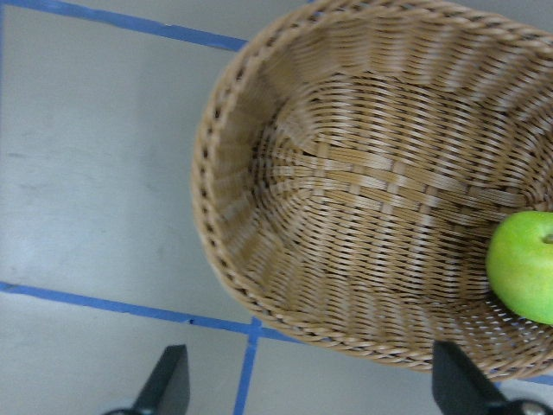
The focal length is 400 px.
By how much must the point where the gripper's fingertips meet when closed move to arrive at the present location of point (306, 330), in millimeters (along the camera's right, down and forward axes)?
(8, 28, 123)

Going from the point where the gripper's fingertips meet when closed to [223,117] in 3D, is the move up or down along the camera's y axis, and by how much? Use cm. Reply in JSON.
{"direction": "up", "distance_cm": 11.5}

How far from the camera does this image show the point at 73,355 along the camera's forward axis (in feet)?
1.201

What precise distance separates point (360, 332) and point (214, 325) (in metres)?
0.135

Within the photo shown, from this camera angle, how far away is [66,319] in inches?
14.06

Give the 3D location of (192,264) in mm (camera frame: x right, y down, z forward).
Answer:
(-74, 48, 346)

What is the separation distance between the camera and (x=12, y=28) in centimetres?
29.8

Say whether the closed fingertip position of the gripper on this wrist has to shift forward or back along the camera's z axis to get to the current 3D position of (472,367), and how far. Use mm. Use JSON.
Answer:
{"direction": "back", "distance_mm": 37}

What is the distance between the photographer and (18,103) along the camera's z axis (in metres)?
0.312

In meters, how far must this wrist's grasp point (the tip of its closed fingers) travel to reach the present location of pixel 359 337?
0.144

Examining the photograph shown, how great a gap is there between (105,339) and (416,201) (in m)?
0.298

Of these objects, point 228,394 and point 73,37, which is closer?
point 73,37

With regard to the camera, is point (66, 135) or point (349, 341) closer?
point (349, 341)

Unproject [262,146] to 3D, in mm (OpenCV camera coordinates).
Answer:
(-12, -48, 312)

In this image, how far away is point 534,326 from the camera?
319 mm

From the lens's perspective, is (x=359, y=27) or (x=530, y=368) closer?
(x=359, y=27)

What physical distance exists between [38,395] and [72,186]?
0.208 meters

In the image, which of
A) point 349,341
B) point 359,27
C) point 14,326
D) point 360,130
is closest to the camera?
point 359,27

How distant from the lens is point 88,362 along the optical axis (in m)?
0.368

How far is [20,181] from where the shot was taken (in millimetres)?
326

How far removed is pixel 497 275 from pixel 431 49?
0.177 m

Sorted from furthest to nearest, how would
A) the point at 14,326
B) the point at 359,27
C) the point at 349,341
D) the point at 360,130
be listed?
1. the point at 14,326
2. the point at 360,130
3. the point at 349,341
4. the point at 359,27

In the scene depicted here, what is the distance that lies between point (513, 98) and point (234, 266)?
241mm

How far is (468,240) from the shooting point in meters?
0.333

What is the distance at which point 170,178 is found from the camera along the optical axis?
32.8 cm

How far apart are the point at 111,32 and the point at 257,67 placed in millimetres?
132

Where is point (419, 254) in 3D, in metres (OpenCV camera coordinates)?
(0.118, 0.038, 0.334)
